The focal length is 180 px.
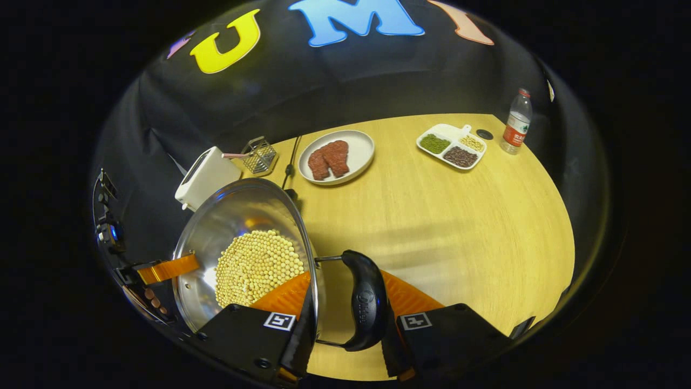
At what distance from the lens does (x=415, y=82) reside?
0.40 m

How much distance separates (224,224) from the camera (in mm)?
213

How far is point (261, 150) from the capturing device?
0.48m

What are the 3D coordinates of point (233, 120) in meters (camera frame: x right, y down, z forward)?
(-0.451, -0.353, 0.513)

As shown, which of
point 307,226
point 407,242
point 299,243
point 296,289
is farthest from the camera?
point 307,226

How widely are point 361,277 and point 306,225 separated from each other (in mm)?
271

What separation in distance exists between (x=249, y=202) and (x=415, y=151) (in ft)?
1.25

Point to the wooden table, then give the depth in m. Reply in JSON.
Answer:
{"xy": [459, 227], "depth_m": 0.251}

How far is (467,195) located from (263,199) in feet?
1.13

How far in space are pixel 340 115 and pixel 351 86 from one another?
0.13 metres

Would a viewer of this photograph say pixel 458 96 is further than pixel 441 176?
Yes

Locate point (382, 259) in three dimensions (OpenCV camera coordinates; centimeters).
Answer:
(5.8, 11.1, 26.2)

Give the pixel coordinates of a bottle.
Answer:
(517, 123)

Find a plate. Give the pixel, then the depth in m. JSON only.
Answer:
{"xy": [359, 146], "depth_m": 0.448}

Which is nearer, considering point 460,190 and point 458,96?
point 460,190

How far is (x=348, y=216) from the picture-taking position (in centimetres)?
33.3

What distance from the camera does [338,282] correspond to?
0.26m

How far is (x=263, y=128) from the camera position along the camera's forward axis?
56.5 centimetres

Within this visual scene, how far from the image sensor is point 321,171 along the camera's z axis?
16.27 inches

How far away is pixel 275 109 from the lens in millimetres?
503
